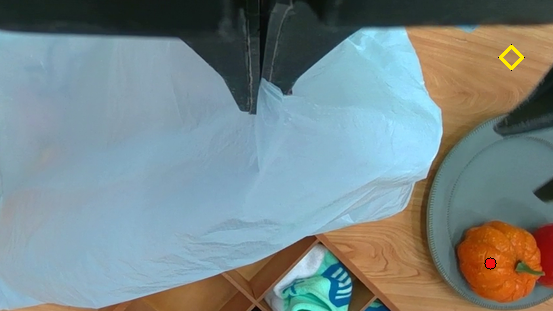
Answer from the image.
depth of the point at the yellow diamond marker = 46.7 cm
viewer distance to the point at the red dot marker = 42.1 cm
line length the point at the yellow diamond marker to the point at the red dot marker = 22.3 cm
